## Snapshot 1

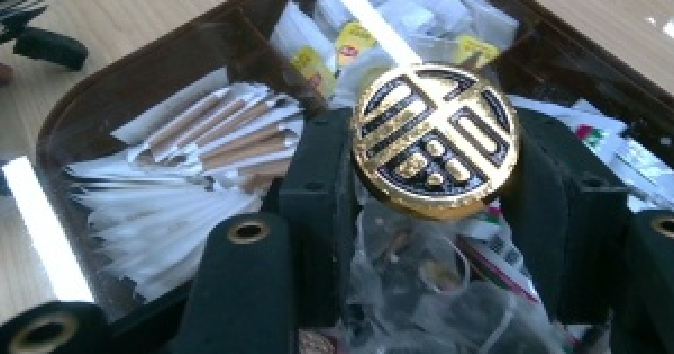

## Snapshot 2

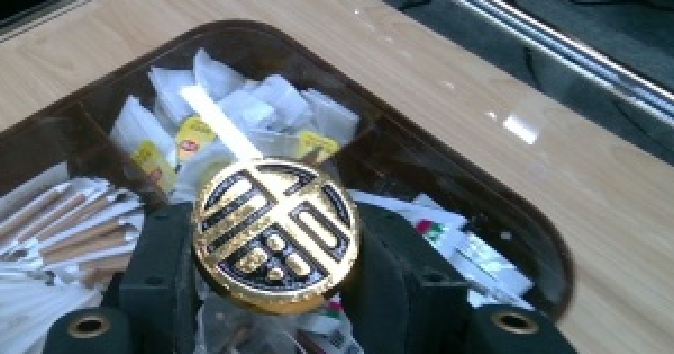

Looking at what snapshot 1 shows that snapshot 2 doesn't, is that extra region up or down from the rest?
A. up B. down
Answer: B
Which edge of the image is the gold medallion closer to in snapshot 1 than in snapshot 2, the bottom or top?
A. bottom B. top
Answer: B
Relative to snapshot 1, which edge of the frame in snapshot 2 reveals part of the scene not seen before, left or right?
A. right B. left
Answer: A
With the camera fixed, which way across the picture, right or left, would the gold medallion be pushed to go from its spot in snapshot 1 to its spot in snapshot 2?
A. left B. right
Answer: A
